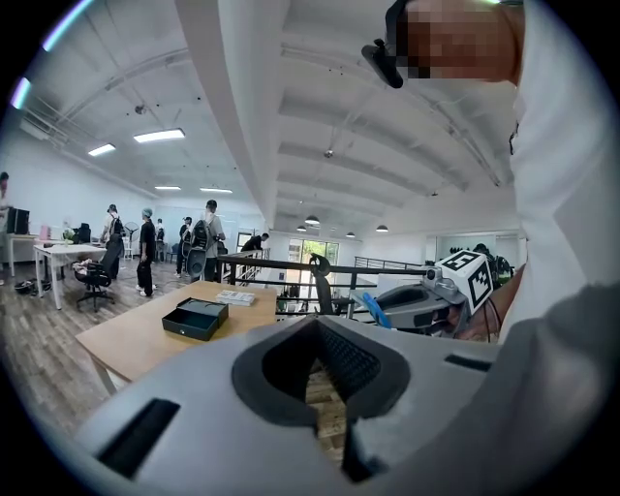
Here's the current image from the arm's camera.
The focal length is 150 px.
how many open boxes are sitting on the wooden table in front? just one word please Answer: one
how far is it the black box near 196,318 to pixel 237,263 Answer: 89.6 cm
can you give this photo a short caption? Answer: fisheye view of a busy, white-walled workspace
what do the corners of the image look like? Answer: dark, from the round fisheye view
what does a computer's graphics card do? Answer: it processes and draws the images that show up on your screen.
